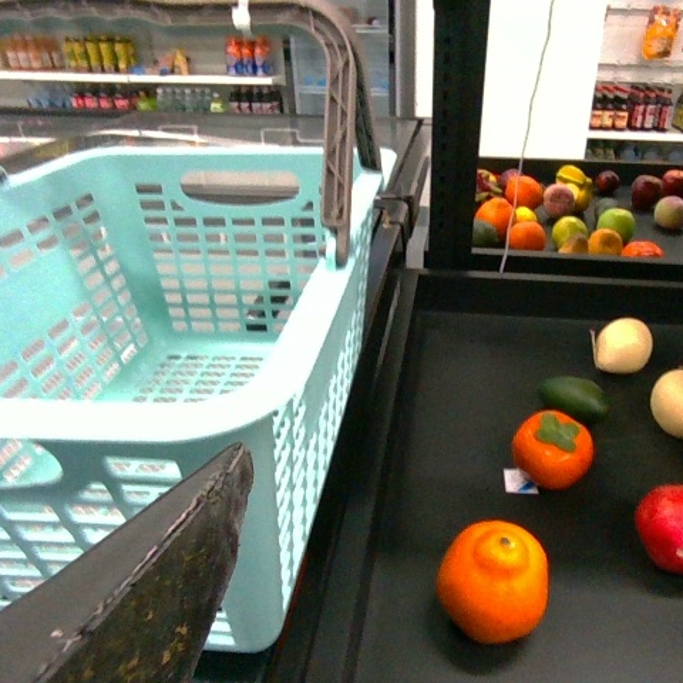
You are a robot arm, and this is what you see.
For my lab report, what is the width of the orange at (x=491, y=579)? Tell me briefly.
Answer:
About 93 mm across.
Looking at this photo, what's the depth of the orange at (x=491, y=579)? Tell me briefly.
Answer:
Its depth is about 457 mm.
